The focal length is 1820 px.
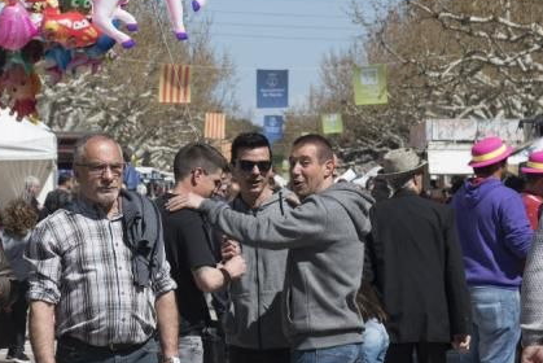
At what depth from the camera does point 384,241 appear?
10.4 meters

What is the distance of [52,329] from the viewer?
6.95 m

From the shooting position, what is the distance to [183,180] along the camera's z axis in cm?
796

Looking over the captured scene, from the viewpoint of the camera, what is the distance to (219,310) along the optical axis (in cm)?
951

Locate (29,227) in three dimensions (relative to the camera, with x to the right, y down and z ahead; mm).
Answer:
(-2458, 467, 18331)

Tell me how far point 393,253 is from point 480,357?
1.37 meters

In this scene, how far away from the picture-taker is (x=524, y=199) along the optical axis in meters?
13.0

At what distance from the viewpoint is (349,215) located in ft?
25.1

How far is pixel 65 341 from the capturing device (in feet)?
23.3

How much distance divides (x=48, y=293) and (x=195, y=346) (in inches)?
49.1

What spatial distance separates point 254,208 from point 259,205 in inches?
1.5

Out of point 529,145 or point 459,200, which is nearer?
point 459,200

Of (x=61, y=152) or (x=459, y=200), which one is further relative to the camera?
(x=61, y=152)

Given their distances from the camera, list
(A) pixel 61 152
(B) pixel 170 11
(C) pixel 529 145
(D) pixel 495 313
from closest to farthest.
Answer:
(D) pixel 495 313
(B) pixel 170 11
(C) pixel 529 145
(A) pixel 61 152

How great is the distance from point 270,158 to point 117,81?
68.7 m

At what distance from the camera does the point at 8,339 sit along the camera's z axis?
7.30 meters

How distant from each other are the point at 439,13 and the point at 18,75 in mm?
27005

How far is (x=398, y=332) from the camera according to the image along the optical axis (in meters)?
10.4

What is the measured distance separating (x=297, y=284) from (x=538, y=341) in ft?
3.80

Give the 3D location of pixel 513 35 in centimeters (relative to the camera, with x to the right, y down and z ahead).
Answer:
(654, -394, 4988)

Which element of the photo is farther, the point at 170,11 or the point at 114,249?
the point at 170,11

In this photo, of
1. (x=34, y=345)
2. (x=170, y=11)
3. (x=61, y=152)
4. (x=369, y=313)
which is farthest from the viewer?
(x=61, y=152)

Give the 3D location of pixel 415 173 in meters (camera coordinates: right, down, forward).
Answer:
(0.82, -0.05, 10.50)
